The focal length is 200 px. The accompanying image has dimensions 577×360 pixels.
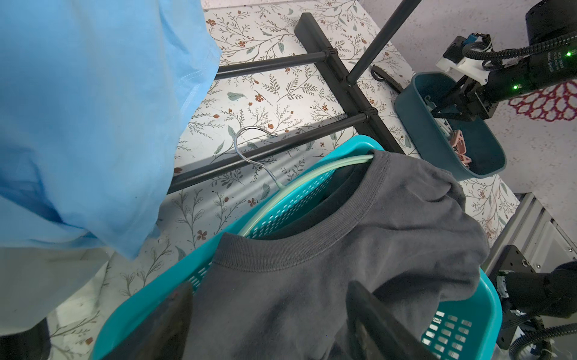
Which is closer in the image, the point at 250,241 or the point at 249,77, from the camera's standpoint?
the point at 250,241

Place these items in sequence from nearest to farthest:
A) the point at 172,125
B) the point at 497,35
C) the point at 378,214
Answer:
the point at 378,214 < the point at 172,125 < the point at 497,35

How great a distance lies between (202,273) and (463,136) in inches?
24.85

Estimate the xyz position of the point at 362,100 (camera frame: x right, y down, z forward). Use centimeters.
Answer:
(17.3, -14.4, 39.6)

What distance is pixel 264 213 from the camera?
0.19 metres

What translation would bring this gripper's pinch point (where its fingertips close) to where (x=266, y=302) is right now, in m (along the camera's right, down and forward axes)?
(-0.007, 0.044, 0.068)

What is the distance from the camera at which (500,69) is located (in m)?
0.34

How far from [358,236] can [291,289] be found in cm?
8.5

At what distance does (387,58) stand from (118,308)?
68.3 cm

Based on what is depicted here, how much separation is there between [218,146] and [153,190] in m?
0.13

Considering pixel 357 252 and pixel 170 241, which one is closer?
pixel 357 252

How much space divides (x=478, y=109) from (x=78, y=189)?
600mm

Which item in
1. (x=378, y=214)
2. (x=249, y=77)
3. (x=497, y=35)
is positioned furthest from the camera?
(x=497, y=35)

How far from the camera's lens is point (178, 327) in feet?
0.27

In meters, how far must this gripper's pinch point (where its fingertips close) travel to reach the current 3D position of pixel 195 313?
0.09

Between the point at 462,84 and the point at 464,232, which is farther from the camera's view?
the point at 462,84

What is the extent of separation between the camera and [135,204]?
0.612 ft

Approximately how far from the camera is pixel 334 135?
388 millimetres

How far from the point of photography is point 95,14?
13.2 cm

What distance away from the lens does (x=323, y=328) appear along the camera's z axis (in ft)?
0.54

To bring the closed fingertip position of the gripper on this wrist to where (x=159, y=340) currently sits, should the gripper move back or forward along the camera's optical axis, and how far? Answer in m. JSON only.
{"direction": "back", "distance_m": 0.026}

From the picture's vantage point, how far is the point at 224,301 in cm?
15.2

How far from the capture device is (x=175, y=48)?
24.8cm

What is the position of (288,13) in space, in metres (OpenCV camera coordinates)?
(0.034, -0.371, 0.485)

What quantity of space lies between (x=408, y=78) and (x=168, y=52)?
1.863 ft

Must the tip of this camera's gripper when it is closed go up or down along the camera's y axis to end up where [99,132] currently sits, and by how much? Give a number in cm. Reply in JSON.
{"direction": "up", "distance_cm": 8.2}

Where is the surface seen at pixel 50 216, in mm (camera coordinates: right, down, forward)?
(-155, 25, 139)
